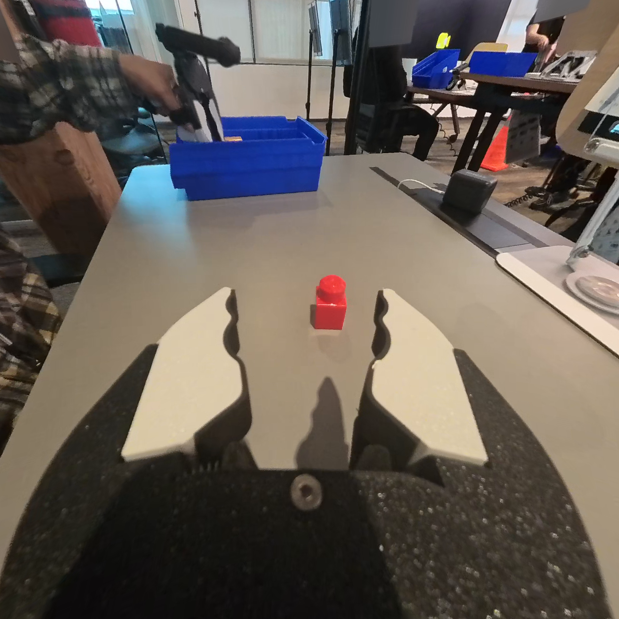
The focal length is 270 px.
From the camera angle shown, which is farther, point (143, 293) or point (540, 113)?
point (540, 113)

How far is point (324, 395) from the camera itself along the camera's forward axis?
0.791 feet

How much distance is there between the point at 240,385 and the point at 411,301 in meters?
0.30

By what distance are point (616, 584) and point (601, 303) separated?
302 mm

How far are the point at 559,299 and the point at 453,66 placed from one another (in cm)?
275.5

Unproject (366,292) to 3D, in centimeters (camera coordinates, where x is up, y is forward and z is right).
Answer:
(2.2, 34.7, 7.5)

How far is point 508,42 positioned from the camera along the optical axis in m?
4.53

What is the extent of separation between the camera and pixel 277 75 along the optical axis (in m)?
4.06

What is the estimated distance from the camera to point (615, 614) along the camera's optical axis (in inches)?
5.98

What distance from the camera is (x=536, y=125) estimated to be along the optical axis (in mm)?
2065

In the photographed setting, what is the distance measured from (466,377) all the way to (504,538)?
4.0cm

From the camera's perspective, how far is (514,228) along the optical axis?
48.8cm

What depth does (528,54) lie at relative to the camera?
1.51 m

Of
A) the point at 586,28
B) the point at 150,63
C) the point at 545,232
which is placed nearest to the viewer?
the point at 150,63

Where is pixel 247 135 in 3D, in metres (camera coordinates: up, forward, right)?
(0.414, 0.632, -0.146)

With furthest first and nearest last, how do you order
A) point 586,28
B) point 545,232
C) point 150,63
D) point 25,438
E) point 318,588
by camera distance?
point 586,28
point 545,232
point 150,63
point 25,438
point 318,588

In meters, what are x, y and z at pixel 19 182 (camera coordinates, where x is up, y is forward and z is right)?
(0.294, 0.614, -0.673)

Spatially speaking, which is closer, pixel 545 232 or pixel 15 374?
pixel 15 374

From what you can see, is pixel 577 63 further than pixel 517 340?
Yes

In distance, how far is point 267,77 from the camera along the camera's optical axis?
4.03 m

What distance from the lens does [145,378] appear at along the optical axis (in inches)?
2.99

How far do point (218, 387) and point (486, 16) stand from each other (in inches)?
211.02

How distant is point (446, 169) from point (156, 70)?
11.444ft
